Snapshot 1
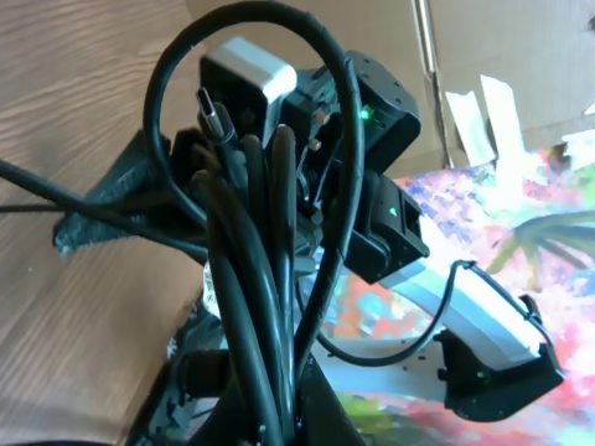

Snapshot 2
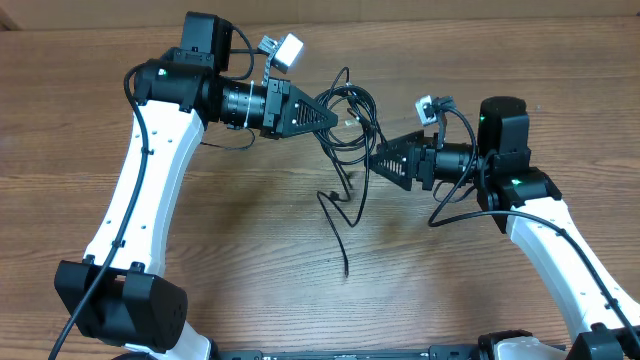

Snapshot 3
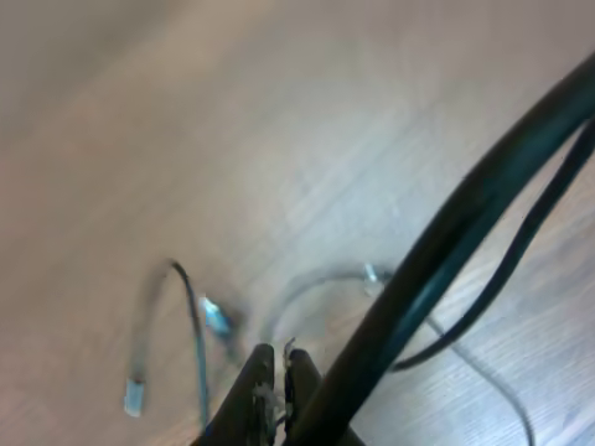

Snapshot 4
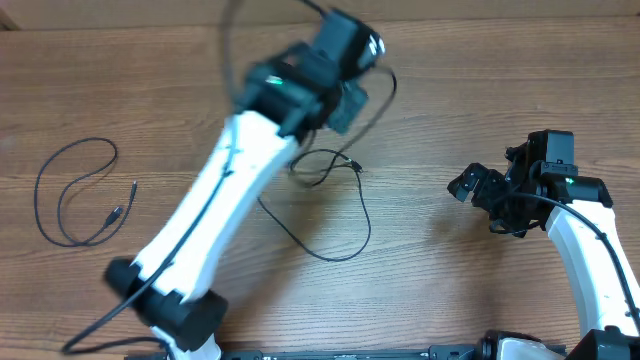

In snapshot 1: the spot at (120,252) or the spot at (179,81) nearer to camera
the spot at (120,252)
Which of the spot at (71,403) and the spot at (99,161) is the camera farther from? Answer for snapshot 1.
the spot at (99,161)
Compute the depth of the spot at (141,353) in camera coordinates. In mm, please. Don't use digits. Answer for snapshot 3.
four hundred three millimetres
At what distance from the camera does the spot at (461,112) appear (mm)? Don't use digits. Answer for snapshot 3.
three hundred ninety-three millimetres
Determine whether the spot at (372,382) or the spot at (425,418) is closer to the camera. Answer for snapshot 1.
the spot at (372,382)
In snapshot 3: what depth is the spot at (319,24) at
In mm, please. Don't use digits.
four hundred thirty-four millimetres
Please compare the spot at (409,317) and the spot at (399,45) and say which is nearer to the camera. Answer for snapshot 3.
the spot at (409,317)
